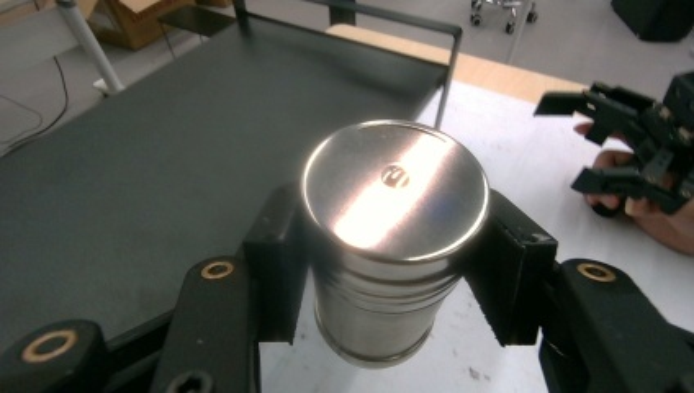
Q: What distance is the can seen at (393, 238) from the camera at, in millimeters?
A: 58 millimeters
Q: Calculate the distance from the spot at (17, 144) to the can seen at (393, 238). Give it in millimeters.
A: 2010 millimeters
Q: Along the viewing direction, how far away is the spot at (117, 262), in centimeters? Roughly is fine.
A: 17 centimeters
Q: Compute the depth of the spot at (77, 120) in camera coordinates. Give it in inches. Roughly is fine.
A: 9 inches
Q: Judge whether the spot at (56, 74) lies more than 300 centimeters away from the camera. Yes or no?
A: No
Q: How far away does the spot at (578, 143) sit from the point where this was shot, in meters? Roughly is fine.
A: 0.44 meters
